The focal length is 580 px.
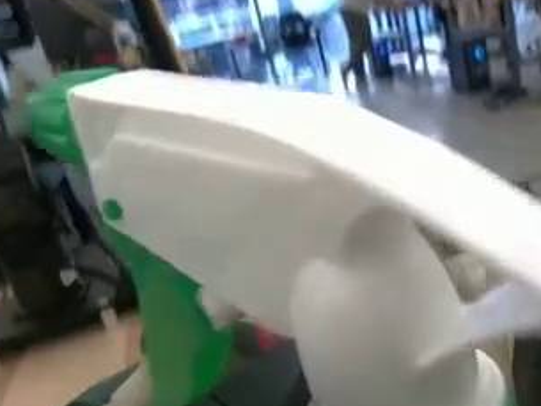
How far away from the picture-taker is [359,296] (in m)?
0.069

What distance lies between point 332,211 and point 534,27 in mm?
5089

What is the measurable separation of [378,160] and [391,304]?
18mm

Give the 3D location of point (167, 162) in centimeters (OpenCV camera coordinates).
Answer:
(-1.4, -0.6, 8.5)

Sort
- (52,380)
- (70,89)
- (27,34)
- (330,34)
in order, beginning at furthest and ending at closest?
(330,34) > (52,380) > (27,34) > (70,89)

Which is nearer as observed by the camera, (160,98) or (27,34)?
(160,98)

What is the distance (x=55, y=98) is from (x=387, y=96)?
5.447 m

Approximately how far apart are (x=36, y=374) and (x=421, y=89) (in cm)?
516.1

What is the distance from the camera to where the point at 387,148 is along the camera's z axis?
69 mm

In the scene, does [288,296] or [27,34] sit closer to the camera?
[288,296]

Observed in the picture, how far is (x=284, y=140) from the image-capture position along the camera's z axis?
70 mm

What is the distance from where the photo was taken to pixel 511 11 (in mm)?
4485

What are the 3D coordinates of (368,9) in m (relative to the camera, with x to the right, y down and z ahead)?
(0.865, -1.674, 5.040)

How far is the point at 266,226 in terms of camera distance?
7.6 cm

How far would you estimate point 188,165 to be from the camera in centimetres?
8.2

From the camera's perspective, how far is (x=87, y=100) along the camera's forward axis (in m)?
0.095

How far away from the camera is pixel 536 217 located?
6.3cm

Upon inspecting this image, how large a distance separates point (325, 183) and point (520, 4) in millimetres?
5084

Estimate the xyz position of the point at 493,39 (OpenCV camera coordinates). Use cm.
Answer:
(187.4, -137.2, 467.0)

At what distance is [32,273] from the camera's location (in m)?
0.551

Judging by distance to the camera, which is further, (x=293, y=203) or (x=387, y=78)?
(x=387, y=78)

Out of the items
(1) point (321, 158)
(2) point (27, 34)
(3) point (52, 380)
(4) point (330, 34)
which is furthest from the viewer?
(4) point (330, 34)
